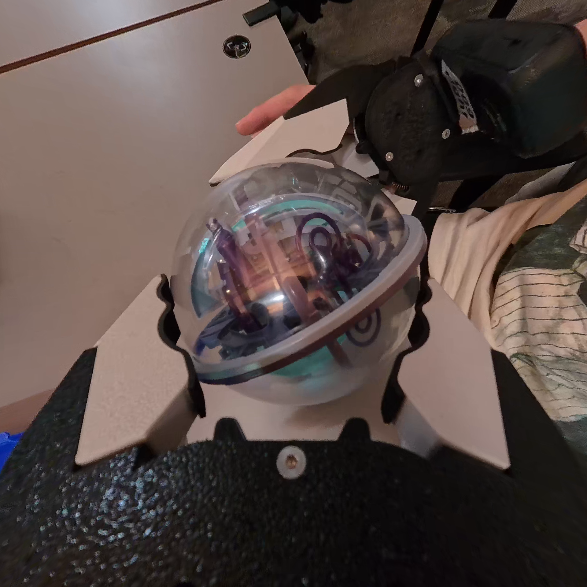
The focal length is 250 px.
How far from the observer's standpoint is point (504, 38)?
0.352ft

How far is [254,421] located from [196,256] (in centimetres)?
18.1

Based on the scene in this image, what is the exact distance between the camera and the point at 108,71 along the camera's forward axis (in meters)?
0.308

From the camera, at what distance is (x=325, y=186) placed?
4.88 inches

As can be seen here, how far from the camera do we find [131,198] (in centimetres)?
27.7

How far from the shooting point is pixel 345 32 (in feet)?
4.048

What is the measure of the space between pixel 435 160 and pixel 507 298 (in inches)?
7.08

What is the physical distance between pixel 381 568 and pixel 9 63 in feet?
1.886

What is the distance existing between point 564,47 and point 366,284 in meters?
0.107

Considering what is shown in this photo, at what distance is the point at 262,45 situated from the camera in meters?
0.309

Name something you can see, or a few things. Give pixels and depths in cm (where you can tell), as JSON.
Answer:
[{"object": "beige table", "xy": [95, 159], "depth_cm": 28.7}, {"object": "round cable port", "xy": [236, 47]}, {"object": "maze ball", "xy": [286, 254], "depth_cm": 10.8}]

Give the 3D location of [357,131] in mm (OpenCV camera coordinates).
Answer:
(45, -114, 174)

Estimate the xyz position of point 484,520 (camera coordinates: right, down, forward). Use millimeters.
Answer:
(33, 39, 43)

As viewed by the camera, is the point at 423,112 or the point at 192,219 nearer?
the point at 192,219

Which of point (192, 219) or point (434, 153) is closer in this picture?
point (192, 219)

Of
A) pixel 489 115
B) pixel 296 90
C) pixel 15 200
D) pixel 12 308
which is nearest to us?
pixel 489 115

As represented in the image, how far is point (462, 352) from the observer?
0.080 meters

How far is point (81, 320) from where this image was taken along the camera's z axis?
0.255 metres
